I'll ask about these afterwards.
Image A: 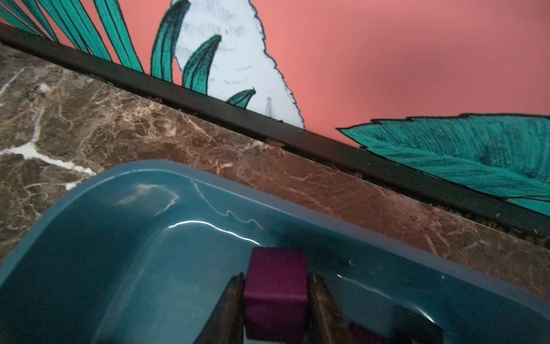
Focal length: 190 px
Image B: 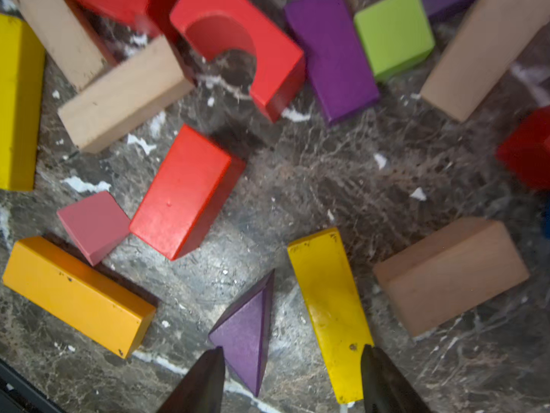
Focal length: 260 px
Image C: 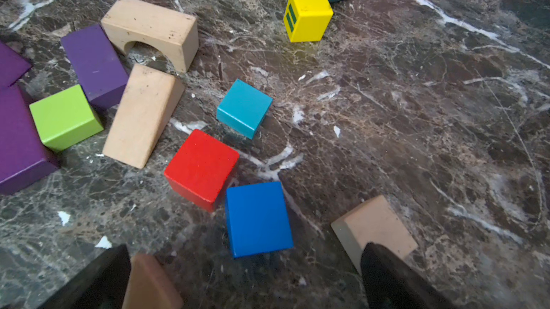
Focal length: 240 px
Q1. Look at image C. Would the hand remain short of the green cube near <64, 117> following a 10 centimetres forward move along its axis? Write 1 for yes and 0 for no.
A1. 0

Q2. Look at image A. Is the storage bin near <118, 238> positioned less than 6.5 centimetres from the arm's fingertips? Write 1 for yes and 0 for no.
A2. 0

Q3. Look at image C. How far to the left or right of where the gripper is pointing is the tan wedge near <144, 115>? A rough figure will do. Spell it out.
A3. six centimetres left

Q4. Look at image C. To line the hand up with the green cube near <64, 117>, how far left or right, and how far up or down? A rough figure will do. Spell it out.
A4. eleven centimetres left, three centimetres up

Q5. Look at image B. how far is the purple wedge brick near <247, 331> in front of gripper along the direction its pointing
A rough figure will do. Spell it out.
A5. three centimetres

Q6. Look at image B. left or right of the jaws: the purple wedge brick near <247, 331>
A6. left

